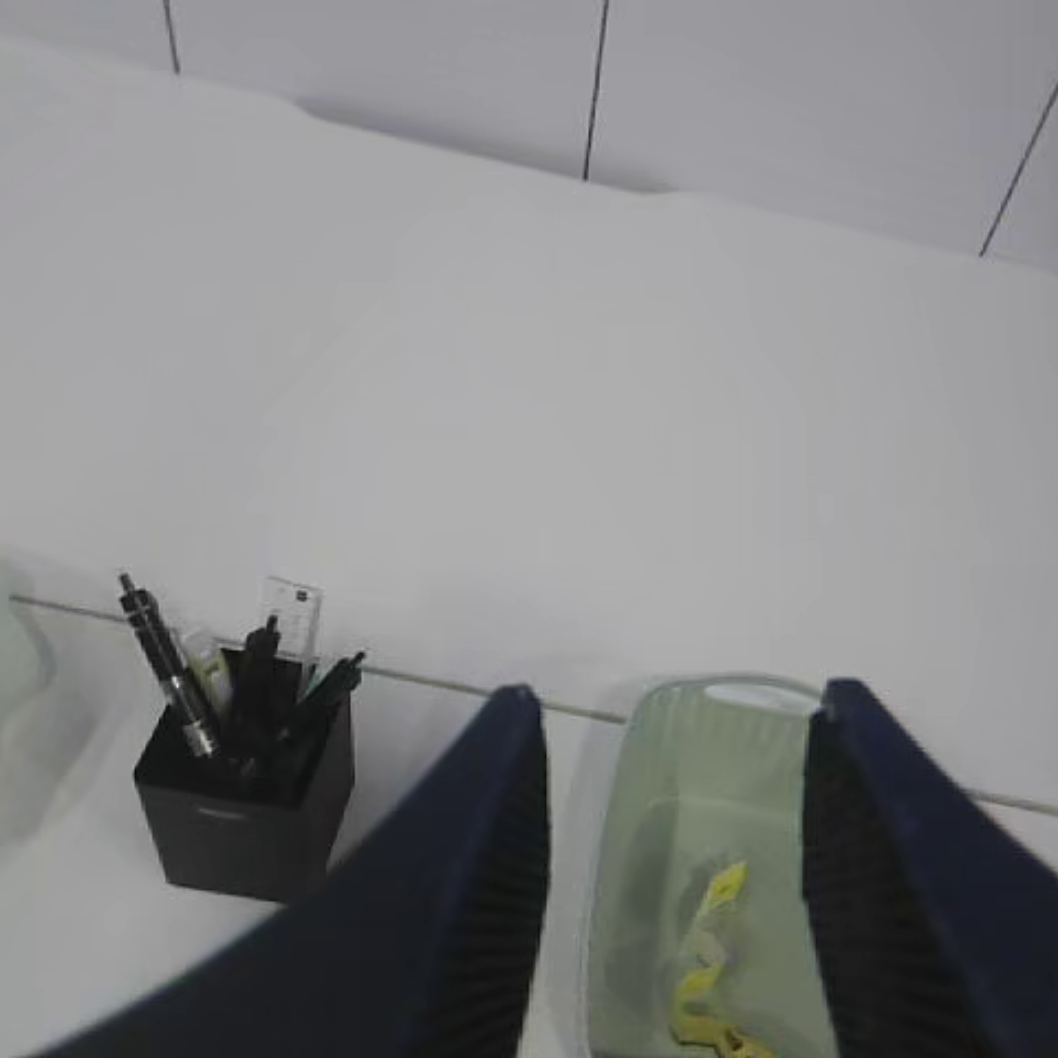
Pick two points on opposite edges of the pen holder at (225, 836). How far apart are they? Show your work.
Actual size ≈ 9.7 cm
Edge pixels: (146, 813), (346, 796)
Size in pixels = √((346 − 146)² + (813 − 796)²) = 201 px
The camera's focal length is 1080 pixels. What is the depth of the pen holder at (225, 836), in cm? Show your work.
Distance = focal length × actual size ÷ size in pixels = 1080 × 9.7 ÷ 201 = 52.1 cm
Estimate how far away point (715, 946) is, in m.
0.548
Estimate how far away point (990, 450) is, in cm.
86.6
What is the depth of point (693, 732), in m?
0.591
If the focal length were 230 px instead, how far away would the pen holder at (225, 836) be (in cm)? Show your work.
Distance = focal length × actual size ÷ size in pixels = 230 × 9.7 ÷ 201 = 11.1 cm
